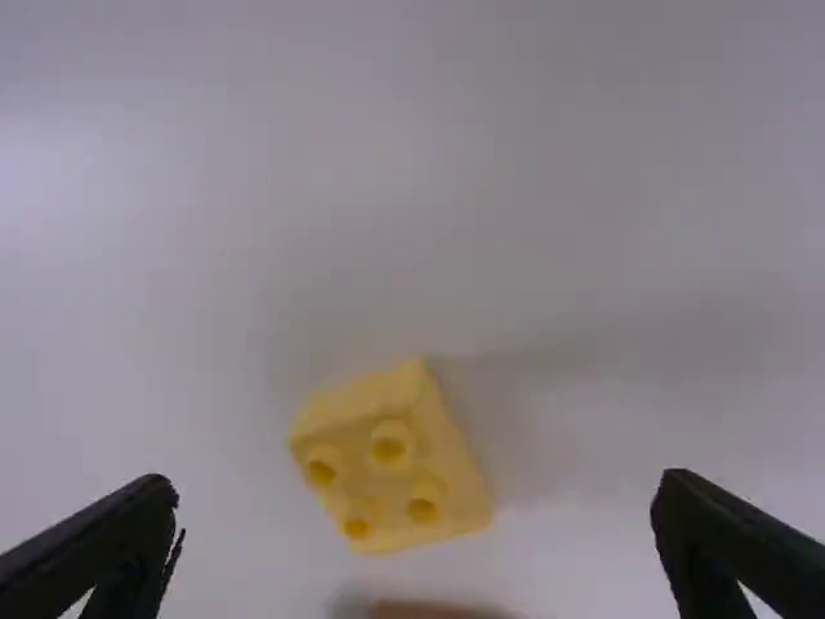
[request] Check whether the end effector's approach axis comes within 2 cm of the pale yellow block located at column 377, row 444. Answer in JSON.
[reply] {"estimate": true}
